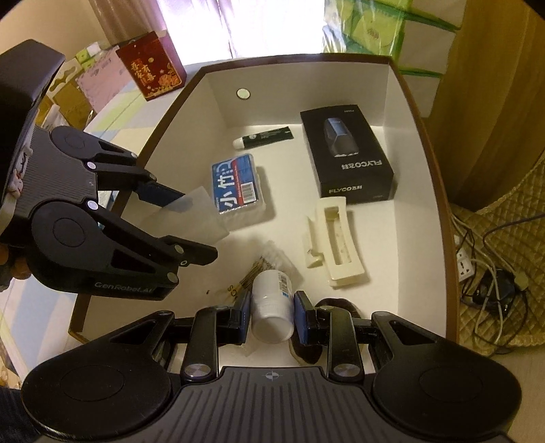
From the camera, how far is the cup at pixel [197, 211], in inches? The camera is 7.4 in from the cup at pixel [197, 211].
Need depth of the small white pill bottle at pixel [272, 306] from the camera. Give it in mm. 123 mm from the camera.
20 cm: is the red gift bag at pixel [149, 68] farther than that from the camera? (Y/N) Y.
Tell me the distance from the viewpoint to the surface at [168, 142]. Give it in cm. It's roughly 24.0 cm from the lens.
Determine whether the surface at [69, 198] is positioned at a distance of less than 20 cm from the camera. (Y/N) Y.
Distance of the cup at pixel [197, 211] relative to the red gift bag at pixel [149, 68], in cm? My estimate is 47.1 cm.
